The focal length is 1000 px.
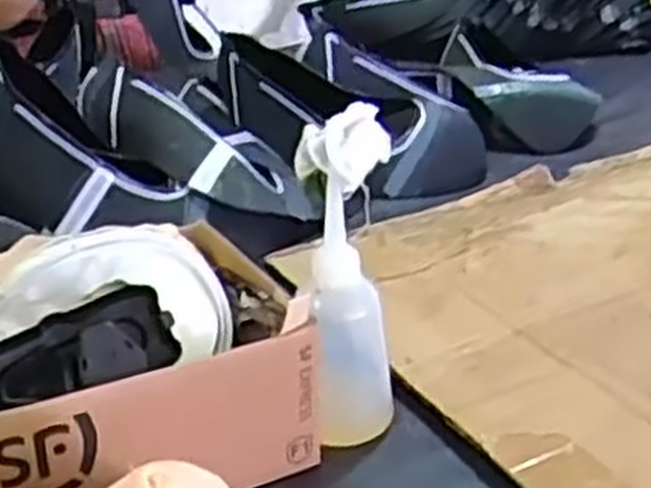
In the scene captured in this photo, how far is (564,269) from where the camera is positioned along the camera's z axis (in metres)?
0.80

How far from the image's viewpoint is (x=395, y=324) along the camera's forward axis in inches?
28.21

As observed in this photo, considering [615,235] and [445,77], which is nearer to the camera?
[615,235]

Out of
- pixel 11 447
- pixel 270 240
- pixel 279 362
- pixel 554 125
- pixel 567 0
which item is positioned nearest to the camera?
pixel 11 447

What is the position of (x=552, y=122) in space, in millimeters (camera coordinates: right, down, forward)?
(237, -126, 1046)

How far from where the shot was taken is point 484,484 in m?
0.58

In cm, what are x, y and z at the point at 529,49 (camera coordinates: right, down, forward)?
(26.8, -25.5, 131.8)

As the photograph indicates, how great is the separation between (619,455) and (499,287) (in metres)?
0.21

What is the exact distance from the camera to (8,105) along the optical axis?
746mm

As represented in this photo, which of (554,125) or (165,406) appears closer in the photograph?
(165,406)

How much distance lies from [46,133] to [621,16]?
0.86 meters

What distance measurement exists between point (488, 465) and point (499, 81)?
0.58 m

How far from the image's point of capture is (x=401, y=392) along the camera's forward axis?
0.65 meters

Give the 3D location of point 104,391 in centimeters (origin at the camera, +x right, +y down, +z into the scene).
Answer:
(-11.3, 7.5, 50.7)

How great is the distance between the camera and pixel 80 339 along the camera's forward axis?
20.93 inches

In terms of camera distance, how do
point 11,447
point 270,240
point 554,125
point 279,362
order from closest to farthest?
point 11,447 < point 279,362 < point 270,240 < point 554,125

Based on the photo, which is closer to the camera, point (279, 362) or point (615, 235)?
point (279, 362)

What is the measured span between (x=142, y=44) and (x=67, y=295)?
37.43 inches

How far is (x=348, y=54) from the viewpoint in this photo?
1040mm

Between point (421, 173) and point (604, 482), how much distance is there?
0.44 meters

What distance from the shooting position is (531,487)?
22.49 inches

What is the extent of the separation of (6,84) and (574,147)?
579 mm

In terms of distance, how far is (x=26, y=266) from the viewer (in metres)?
0.58
